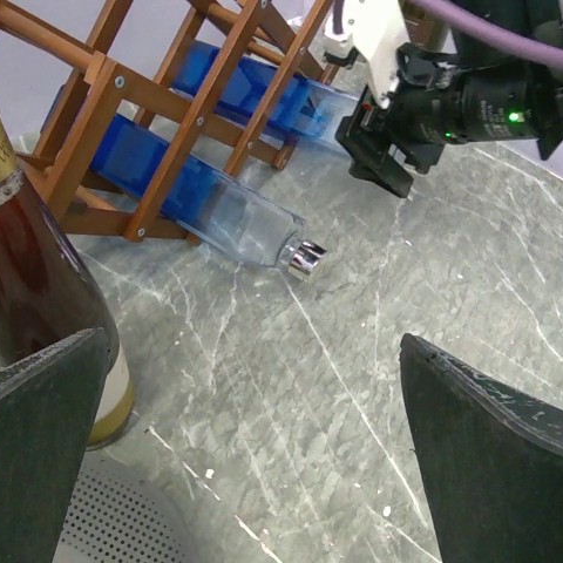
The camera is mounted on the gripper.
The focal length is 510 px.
Looking down the gripper's axis, how far ahead of the tips is the bottle @ (34, 287)? Reply in plain English. 3.0 inches from the fingertips.
Straight-line distance, gripper fingertips to the rack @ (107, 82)? Reply in plain English. Around 9.2 inches to the rack.
What's the left-right separation from the fingertips to the silver cap @ (310, 252)? Reply in plain English. Just about 1.4 inches to the right.
The bottle @ (34, 287) is on the left or the right of the end effector? Reply in plain English. I'd say left.
In gripper-forward terms, how far away is the silver cap @ (310, 252) from the tips? Reply in plain English. Something like 8.5 inches.
